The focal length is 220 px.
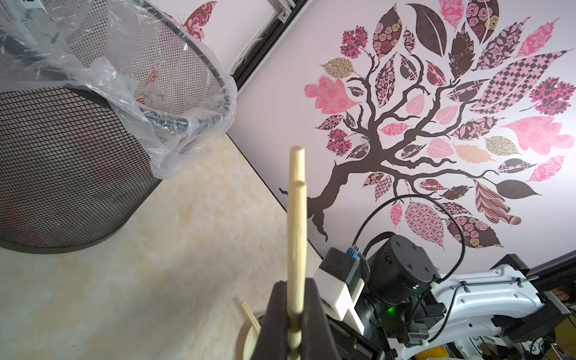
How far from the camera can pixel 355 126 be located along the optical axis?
71.2 centimetres

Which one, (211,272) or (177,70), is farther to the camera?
(211,272)

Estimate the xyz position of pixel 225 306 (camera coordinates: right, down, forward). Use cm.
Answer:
(-11.8, 22.3, 43.0)

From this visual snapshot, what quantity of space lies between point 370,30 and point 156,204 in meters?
0.713

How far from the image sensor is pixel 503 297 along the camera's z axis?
0.327 metres

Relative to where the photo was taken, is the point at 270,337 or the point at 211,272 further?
the point at 211,272

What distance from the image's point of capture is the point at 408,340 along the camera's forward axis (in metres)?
0.287

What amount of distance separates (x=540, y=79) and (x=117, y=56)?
0.898 m

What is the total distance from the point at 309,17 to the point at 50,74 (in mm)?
737

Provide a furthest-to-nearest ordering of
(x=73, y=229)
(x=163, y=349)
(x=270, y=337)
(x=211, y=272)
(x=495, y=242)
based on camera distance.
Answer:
(x=495, y=242) > (x=211, y=272) > (x=163, y=349) > (x=73, y=229) > (x=270, y=337)

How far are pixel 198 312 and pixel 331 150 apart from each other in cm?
56.7

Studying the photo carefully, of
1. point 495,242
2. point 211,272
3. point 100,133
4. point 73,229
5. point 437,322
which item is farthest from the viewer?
point 495,242

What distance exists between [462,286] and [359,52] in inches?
24.15

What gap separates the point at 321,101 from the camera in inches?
28.85

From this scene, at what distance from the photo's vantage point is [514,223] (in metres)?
0.618

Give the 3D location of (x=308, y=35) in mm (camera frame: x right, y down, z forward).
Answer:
(68, -444, 702)

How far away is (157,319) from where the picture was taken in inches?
13.44

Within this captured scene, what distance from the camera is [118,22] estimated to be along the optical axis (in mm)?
283

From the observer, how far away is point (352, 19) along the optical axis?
649 mm

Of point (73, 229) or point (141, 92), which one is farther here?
point (141, 92)

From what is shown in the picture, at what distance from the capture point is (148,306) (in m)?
0.343

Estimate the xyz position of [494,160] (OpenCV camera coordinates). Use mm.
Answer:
(570, -51, 602)

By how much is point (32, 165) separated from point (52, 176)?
0.017 meters
